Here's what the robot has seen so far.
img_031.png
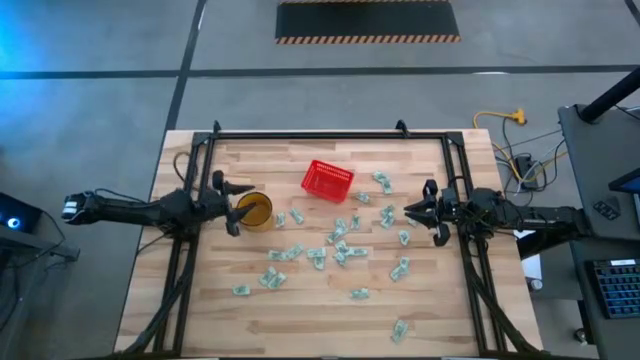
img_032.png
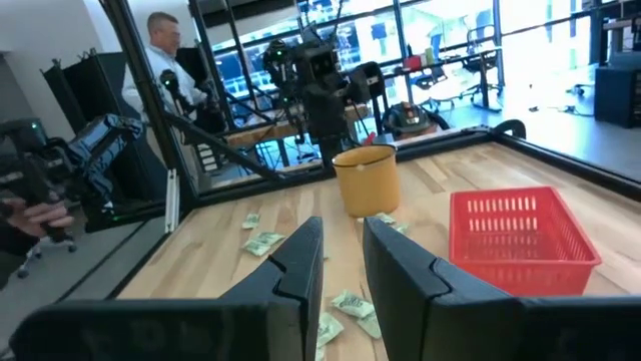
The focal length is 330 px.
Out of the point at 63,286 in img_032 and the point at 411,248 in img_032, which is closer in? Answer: point at 411,248 in img_032
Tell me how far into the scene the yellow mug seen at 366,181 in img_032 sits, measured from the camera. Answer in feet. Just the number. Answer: 1.7
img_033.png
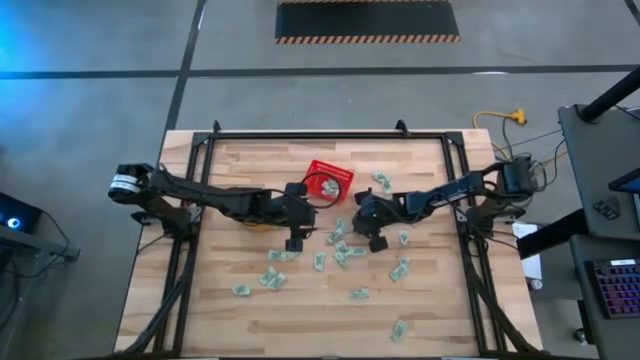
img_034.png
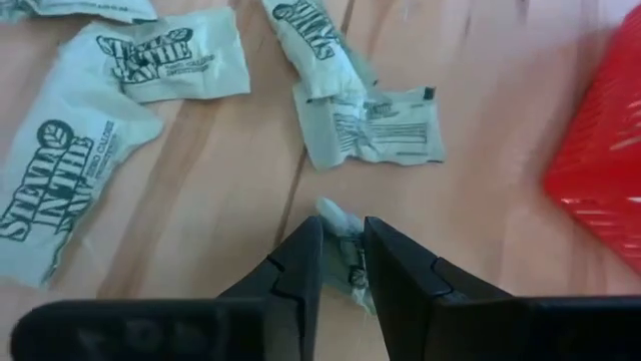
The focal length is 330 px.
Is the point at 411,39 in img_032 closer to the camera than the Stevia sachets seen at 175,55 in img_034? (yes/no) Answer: No.
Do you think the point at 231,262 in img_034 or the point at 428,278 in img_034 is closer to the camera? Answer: point at 428,278 in img_034
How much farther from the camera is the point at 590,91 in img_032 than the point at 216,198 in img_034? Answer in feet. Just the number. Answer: 10.9
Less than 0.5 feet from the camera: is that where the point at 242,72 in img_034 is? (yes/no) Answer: Yes.
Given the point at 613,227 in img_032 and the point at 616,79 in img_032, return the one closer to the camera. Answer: point at 613,227 in img_032
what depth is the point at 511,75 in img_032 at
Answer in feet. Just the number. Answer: 13.7
